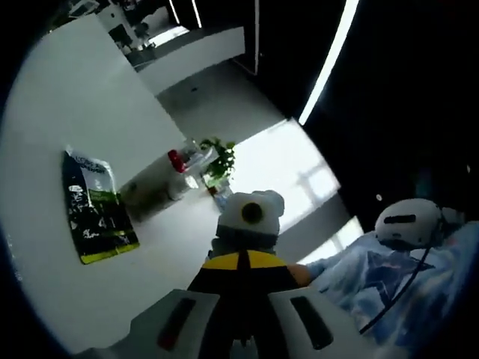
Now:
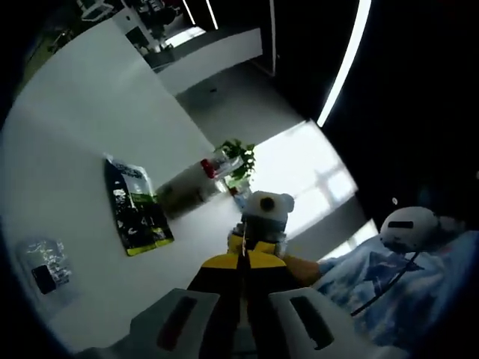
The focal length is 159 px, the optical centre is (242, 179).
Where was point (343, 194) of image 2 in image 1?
[325, 192]
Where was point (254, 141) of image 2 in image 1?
[234, 139]
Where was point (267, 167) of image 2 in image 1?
[248, 166]
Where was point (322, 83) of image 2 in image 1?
[305, 82]
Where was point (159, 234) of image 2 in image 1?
[121, 238]
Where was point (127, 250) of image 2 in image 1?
[81, 258]
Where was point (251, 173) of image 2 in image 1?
[231, 172]
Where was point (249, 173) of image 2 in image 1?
[229, 171]
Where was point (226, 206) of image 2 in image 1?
[202, 207]
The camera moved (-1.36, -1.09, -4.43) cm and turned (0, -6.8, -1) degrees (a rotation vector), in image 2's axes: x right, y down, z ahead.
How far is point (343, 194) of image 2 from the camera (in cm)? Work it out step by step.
Same point in image 1: (325, 192)
Lens distortion: too large to triangulate
Estimated depth ≈ 253.7 cm
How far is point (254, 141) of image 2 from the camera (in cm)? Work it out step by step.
Same point in image 1: (234, 139)
Lens distortion: small
With the camera's turn undone = (234, 139) rotated by (0, 6.8, 1) degrees = (254, 139)
Shift in y = 139 − 141 = -2 px, too small to triangulate
Estimated depth ≈ 289.4 cm
